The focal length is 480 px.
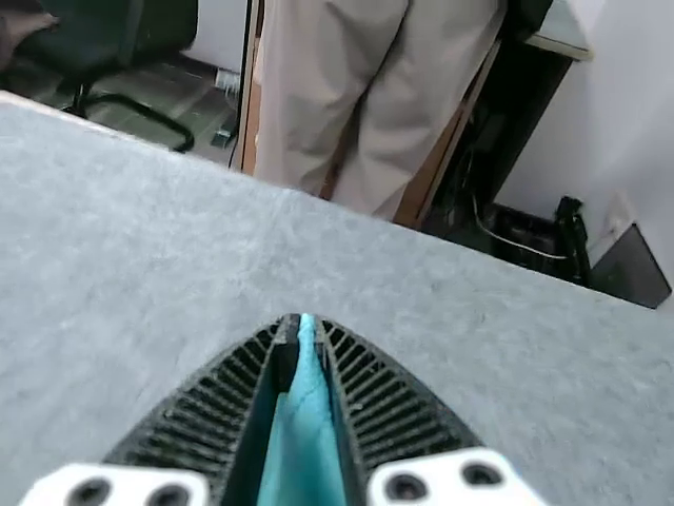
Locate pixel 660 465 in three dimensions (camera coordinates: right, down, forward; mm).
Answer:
(229, 149, 324)

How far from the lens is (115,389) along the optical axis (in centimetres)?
33.4

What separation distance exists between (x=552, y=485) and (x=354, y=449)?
0.29 m

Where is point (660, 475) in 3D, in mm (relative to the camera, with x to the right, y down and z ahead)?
(225, 153, 318)

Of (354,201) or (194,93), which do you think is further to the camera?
(194,93)

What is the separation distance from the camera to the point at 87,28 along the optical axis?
1.53m

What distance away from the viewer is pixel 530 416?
350 millimetres

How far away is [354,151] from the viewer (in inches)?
35.64

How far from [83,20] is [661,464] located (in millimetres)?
1834

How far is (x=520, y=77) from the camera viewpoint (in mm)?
1405

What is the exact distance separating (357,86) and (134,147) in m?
0.39

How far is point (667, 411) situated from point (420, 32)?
583 mm

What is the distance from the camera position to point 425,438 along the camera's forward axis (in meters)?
0.09

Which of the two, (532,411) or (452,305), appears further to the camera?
(452,305)

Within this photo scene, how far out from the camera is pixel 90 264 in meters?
0.42

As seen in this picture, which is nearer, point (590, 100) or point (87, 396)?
point (87, 396)

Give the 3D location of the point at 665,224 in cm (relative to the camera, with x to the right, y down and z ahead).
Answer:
(74.6, -5.0, 105.6)

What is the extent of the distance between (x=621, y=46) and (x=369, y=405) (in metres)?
1.46

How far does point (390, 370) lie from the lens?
0.10 metres

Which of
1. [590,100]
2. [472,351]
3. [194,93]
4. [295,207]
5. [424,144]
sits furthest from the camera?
[194,93]

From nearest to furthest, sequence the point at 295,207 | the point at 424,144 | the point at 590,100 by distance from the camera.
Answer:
the point at 295,207
the point at 424,144
the point at 590,100

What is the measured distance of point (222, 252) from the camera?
0.45m

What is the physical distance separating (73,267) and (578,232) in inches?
53.11
